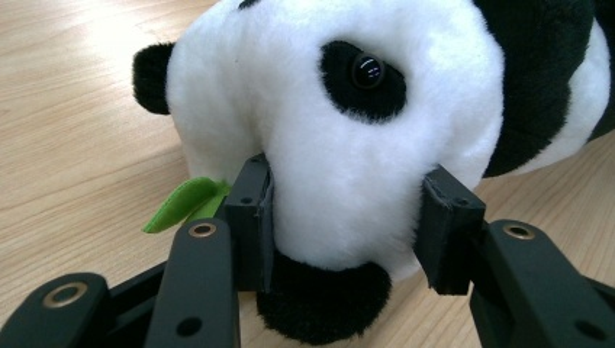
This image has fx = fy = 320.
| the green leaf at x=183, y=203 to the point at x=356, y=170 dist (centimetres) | 6.2 |
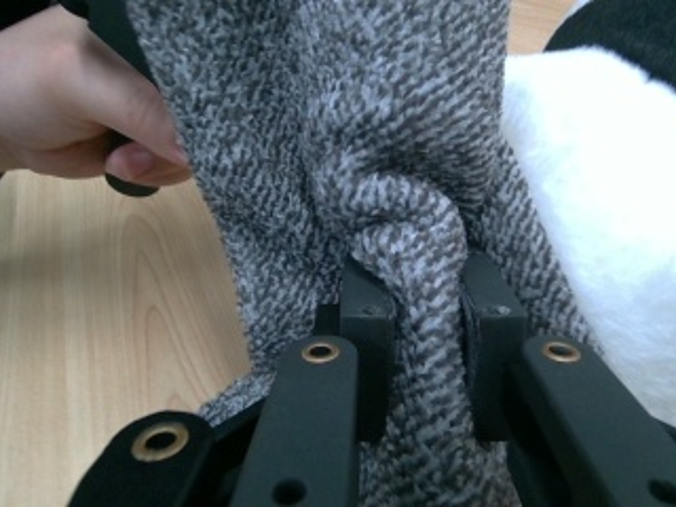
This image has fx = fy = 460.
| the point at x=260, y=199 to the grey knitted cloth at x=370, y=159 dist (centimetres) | 2.5 |
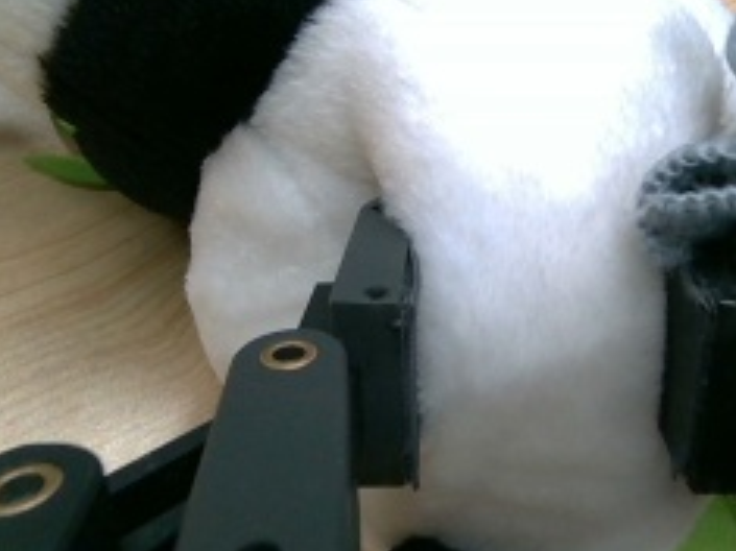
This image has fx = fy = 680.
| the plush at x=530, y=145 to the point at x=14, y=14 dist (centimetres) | 7.5 |
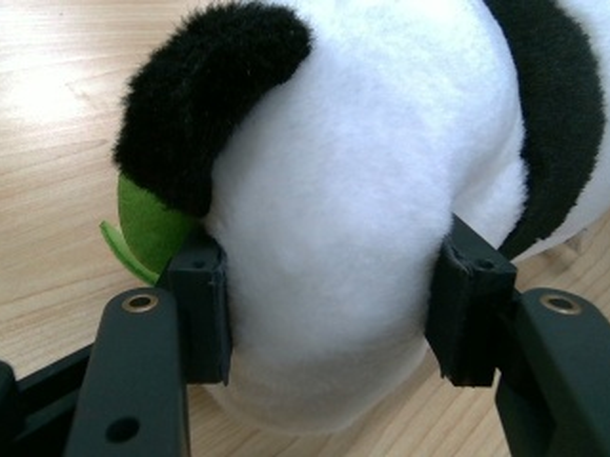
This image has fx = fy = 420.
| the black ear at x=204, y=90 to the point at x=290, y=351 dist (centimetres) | 5.5 |
